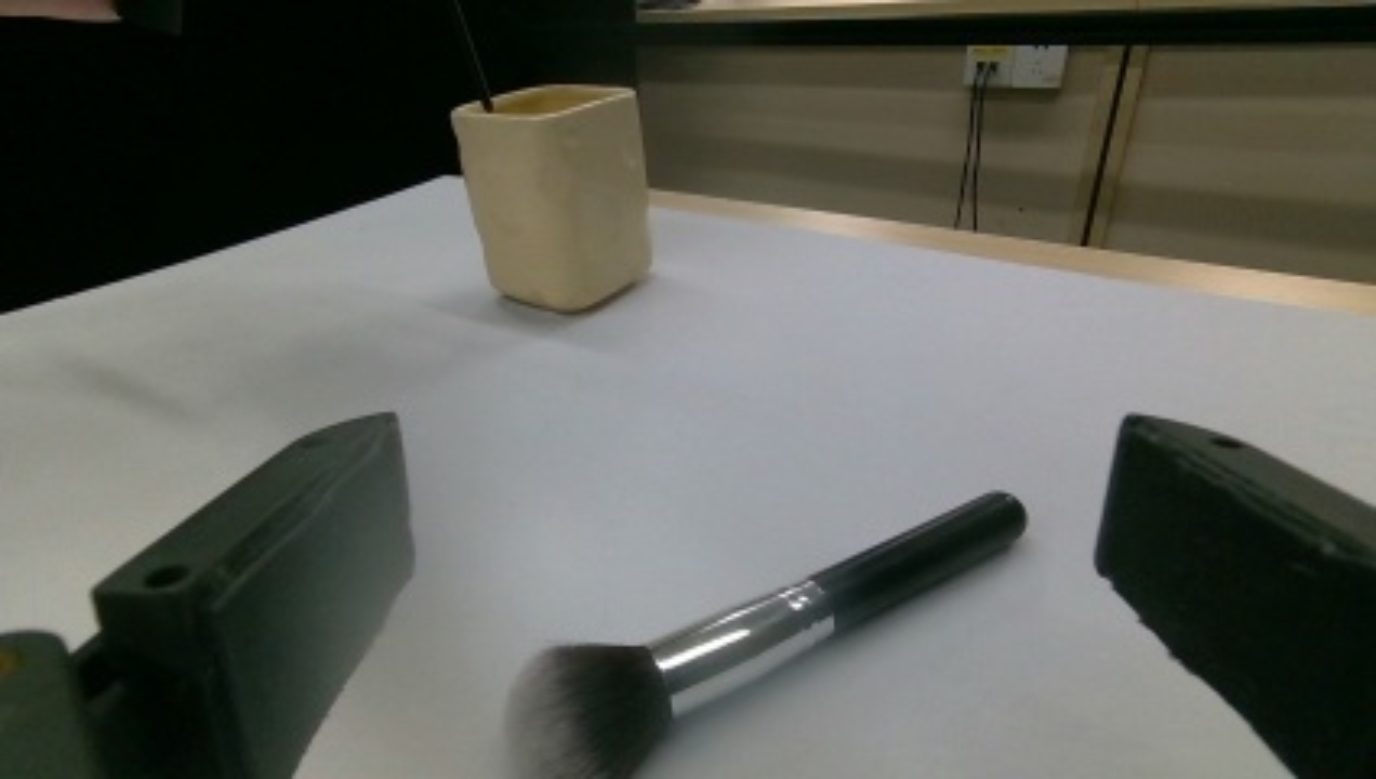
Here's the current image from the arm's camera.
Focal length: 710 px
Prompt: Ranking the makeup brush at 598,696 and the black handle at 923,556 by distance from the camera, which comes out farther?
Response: black handle

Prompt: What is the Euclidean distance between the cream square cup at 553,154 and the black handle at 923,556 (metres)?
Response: 0.256

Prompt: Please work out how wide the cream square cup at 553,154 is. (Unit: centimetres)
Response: 9.5

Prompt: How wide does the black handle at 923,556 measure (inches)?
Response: 0.6

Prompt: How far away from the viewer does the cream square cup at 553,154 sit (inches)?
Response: 13.7

